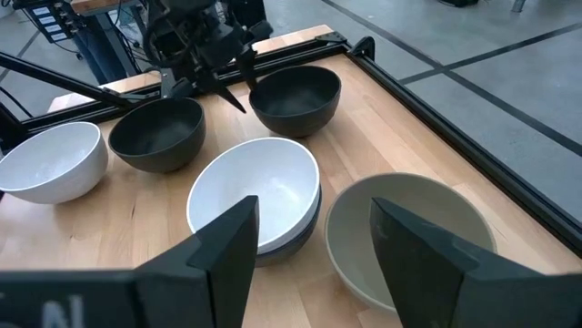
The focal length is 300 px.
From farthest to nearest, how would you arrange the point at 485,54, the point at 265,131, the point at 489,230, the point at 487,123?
the point at 485,54 > the point at 487,123 > the point at 265,131 > the point at 489,230

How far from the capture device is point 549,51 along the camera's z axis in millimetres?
2155

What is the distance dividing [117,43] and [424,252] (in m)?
2.17

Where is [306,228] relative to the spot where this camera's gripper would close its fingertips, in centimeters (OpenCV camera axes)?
(0.4, 4.6, 18.2)

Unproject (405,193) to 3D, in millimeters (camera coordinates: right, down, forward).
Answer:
(130, 35, 338)

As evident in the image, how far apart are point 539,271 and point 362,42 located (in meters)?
0.53

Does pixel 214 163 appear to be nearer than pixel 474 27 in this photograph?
Yes

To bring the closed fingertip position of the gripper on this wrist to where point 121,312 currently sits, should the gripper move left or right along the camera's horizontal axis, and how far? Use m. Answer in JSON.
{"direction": "left", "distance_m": 0.031}

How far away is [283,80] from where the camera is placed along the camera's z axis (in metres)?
0.54

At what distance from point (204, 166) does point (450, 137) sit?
39.5 centimetres

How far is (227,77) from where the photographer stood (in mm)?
665

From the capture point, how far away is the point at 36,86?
2592mm

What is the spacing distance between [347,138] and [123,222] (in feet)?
1.22

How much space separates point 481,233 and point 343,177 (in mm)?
199

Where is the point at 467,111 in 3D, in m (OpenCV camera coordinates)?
(1.083, -0.312, 1.804)

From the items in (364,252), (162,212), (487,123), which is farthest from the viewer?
(487,123)

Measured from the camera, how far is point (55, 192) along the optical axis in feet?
1.39

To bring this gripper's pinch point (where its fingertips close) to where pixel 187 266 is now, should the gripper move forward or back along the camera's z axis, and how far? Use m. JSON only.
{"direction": "back", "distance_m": 0.049}

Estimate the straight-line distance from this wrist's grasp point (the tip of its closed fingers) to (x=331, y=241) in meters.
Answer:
0.20

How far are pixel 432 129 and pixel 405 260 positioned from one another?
1.493 ft

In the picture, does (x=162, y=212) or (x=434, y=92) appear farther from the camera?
(x=434, y=92)

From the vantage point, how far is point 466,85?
199.7 cm

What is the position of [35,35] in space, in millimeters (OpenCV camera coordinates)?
(-2960, -1469, 3386)

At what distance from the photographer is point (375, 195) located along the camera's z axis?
0.34 m

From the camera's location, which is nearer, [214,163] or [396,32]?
[214,163]

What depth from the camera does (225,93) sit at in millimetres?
458

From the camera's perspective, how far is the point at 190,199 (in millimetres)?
329
